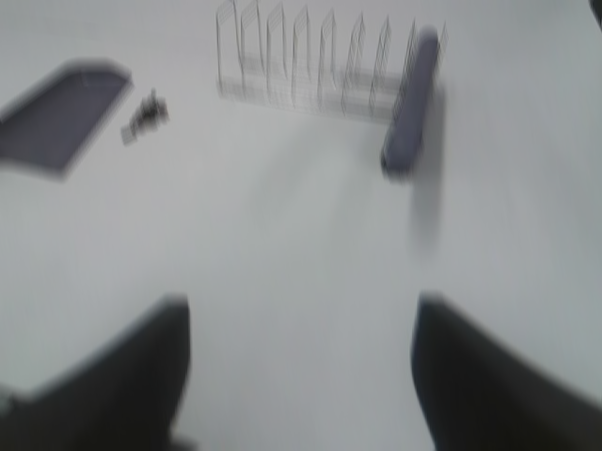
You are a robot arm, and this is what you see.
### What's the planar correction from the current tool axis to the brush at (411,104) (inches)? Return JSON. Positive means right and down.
{"right_in": 4.6, "down_in": -0.1}

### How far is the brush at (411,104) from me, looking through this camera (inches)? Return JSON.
{"estimate_in": 18.3}

